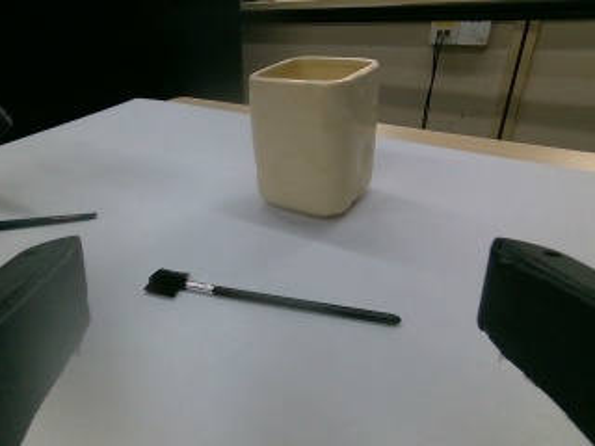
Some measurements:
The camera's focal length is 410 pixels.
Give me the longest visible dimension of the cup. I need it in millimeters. 137 millimeters
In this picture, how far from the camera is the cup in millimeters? 286 millimeters
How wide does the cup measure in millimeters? 95 millimeters
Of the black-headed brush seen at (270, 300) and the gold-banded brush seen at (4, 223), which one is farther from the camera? The gold-banded brush
